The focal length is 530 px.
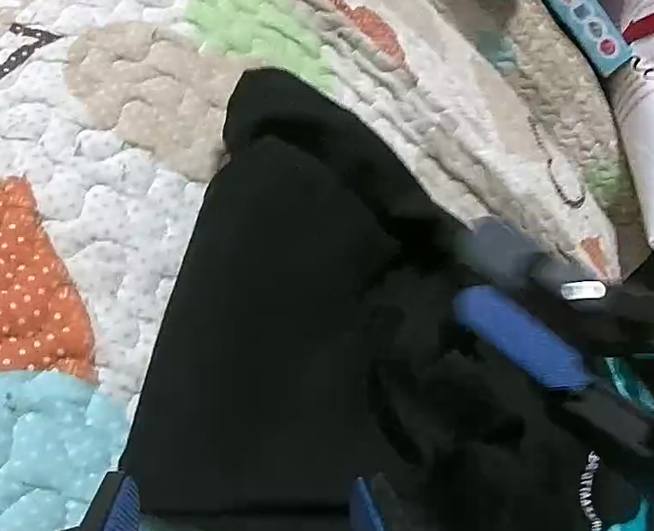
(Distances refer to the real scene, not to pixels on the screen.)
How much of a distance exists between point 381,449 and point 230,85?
0.18 m

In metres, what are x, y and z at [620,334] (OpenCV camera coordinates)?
(0.087, 0.016, 0.136)

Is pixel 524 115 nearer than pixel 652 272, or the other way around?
pixel 524 115

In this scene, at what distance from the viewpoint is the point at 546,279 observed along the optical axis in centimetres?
15.1

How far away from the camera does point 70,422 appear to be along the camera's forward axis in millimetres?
144

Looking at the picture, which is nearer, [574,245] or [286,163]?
[286,163]

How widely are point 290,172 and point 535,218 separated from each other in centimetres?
28.5

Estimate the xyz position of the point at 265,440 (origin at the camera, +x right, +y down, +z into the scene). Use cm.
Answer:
(-2.0, 5.9, 17.1)

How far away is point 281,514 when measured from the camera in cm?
16.5

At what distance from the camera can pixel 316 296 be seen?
20.3 centimetres

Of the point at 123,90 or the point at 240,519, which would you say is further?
the point at 123,90

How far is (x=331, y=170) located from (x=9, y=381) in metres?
0.14

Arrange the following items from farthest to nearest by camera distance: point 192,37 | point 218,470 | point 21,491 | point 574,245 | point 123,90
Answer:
point 574,245, point 192,37, point 123,90, point 218,470, point 21,491

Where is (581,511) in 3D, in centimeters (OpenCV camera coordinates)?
(18.0, 15.6, 29.8)

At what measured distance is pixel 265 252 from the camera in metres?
0.19

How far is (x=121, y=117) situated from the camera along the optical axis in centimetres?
19.6

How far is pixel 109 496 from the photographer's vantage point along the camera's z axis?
3.66 inches

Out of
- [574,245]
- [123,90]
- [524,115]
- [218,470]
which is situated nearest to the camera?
[218,470]

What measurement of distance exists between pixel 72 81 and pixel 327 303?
0.456 ft

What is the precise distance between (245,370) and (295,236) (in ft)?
0.18

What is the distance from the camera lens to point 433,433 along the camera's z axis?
0.23 metres

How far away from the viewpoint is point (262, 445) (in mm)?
169

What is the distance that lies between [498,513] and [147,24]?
0.30 metres
